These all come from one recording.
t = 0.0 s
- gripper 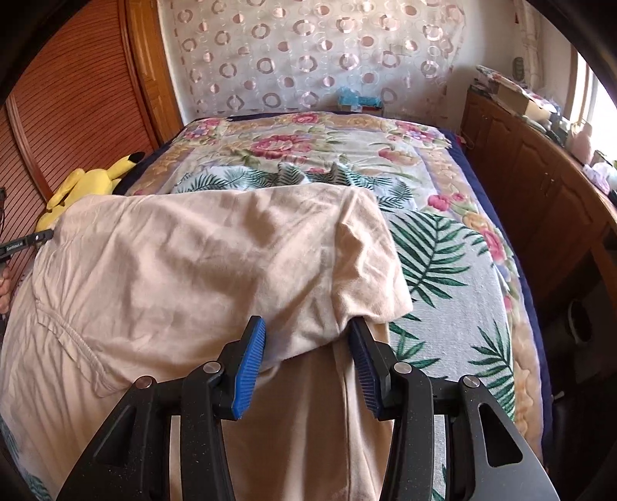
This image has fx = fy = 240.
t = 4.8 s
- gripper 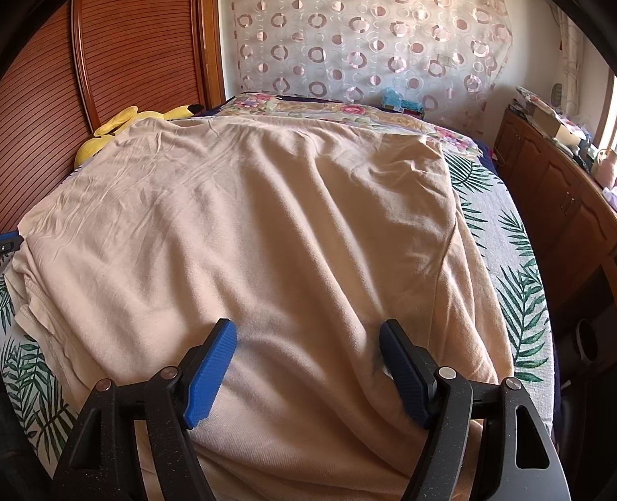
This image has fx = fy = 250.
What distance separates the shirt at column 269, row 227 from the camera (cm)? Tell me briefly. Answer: Roughly 15.9cm from the viewpoint.
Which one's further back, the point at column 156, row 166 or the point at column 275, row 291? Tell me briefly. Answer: The point at column 156, row 166 is farther.
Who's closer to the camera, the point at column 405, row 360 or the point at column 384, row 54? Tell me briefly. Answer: The point at column 405, row 360, I think.
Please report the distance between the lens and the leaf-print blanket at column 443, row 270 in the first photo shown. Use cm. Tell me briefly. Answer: Looks like 15.1cm.
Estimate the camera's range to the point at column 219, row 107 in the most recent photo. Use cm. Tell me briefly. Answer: 115.0cm.
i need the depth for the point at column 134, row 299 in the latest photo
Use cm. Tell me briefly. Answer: Maybe 11.4cm.
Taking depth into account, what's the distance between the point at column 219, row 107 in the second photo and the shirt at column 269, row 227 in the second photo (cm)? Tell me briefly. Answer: My estimate is 134.9cm.
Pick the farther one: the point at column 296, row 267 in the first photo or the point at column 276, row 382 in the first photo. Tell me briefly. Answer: The farther one is the point at column 296, row 267 in the first photo.
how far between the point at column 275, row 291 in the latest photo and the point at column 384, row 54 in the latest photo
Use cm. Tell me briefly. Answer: Straight line: 199.1cm.
